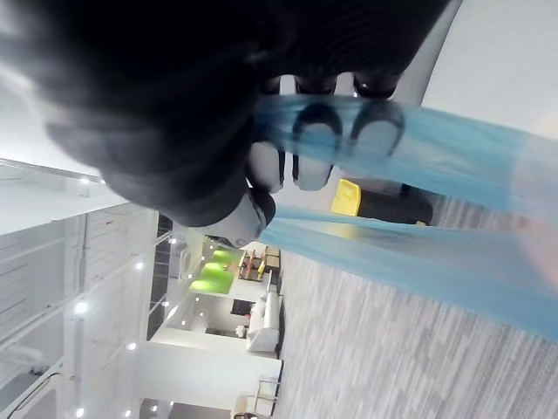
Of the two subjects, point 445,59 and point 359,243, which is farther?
point 445,59

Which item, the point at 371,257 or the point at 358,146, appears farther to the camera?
the point at 371,257

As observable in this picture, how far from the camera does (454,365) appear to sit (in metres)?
0.96

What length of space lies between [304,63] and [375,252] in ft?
0.38

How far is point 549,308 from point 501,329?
0.94 meters

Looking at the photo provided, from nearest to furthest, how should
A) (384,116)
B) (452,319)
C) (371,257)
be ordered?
(384,116), (371,257), (452,319)

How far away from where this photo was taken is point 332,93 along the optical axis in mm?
98

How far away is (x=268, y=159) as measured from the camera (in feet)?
0.34

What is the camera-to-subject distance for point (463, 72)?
0.63 m

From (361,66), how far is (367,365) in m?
1.84

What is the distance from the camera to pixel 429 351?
110.3cm

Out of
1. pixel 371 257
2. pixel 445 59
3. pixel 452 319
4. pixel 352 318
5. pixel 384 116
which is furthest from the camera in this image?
pixel 352 318

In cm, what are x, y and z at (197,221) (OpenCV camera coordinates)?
(-2.4, 0.1, 8.4)

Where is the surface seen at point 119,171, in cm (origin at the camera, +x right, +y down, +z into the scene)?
(-3.5, -1.0, 6.1)

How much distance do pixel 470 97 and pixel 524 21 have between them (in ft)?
0.51

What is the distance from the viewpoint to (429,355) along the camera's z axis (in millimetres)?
1097

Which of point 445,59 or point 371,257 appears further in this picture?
point 445,59

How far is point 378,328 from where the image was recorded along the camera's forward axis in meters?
1.53

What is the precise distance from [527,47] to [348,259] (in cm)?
59.6

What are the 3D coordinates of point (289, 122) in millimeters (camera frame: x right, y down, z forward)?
(6, -34, 95)

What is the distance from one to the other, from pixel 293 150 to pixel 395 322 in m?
1.55

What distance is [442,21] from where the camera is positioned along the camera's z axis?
0.76m

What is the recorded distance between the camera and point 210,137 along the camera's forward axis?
2.38 inches
